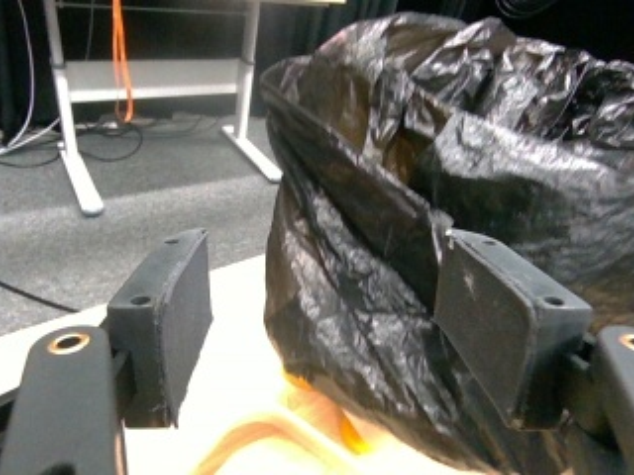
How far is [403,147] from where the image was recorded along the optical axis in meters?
0.179

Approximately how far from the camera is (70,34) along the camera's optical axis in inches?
61.80

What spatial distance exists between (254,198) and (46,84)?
916 mm

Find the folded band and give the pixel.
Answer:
[357,187]

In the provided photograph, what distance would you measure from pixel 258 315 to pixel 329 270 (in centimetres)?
28.7

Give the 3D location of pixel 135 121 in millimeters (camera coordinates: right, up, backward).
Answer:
(-860, 550, -1972)

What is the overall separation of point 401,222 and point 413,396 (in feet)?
0.206

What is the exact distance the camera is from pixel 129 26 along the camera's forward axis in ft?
5.332

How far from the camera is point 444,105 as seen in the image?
0.556 feet

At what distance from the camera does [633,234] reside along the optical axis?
0.145m

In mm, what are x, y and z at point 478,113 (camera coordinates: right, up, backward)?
(90, 69, -248)

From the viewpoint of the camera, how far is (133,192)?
1.563m

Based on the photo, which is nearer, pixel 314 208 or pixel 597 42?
pixel 314 208

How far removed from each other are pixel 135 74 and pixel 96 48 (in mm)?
227

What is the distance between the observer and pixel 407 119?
7.07 inches

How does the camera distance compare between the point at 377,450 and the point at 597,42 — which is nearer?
the point at 377,450

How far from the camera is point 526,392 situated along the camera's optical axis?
0.240 feet

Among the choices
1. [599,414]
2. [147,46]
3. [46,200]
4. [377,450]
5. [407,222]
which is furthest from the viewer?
[147,46]
